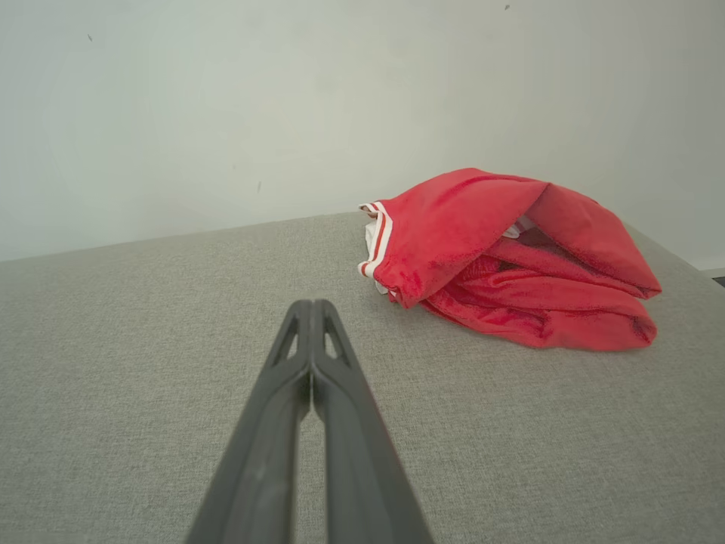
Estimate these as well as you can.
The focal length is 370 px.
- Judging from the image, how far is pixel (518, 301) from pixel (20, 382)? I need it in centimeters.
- I get 35.7 cm.
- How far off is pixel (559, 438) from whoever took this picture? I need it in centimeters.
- About 20.7 cm from the camera.
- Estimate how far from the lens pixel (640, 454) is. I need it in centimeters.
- Looks like 20.1 cm.
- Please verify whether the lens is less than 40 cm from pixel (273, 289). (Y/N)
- Y.
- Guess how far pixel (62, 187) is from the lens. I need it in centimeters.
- The depth is 54.0 cm.
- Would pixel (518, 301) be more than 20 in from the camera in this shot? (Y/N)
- N.
